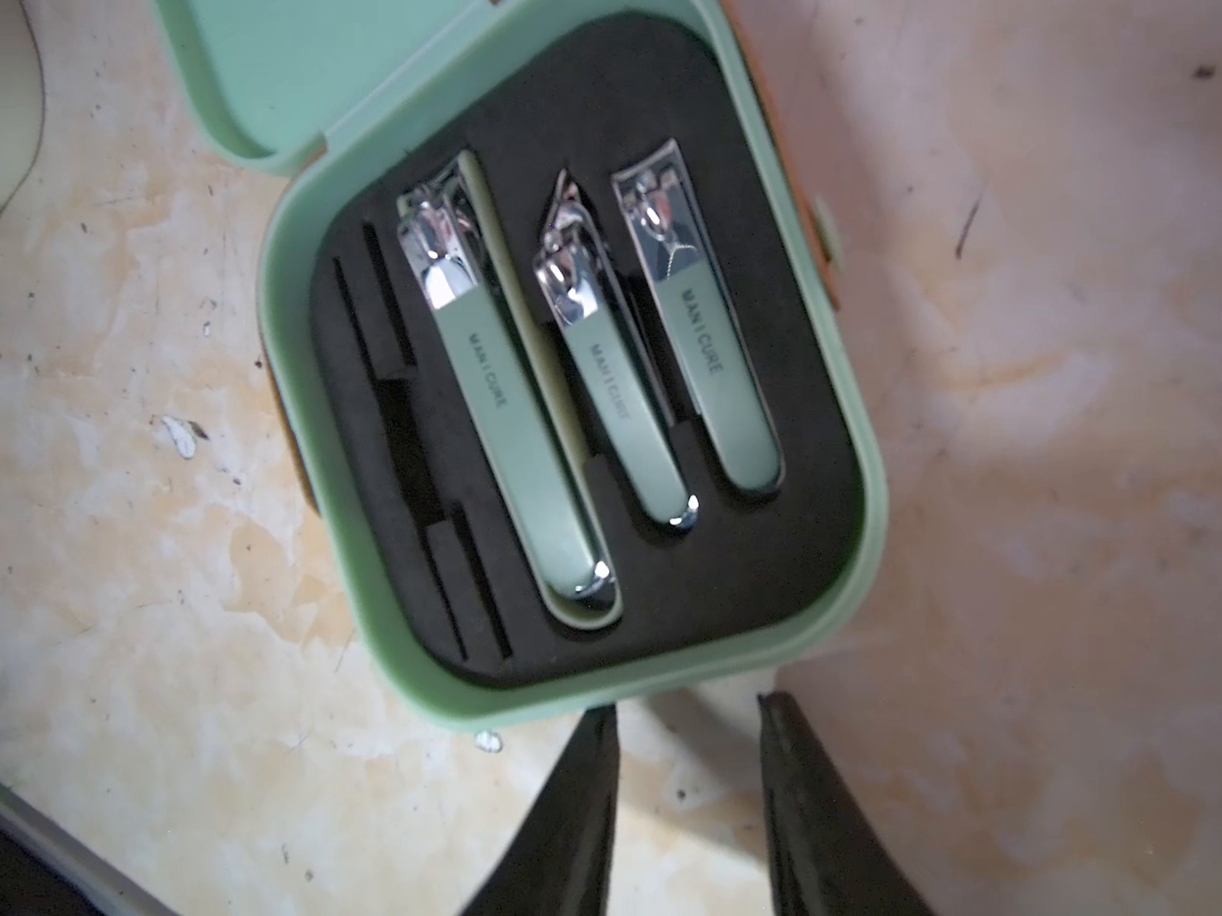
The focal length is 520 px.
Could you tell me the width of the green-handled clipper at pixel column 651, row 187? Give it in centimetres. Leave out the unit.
1.1
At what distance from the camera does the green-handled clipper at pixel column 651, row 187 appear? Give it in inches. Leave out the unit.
3.4
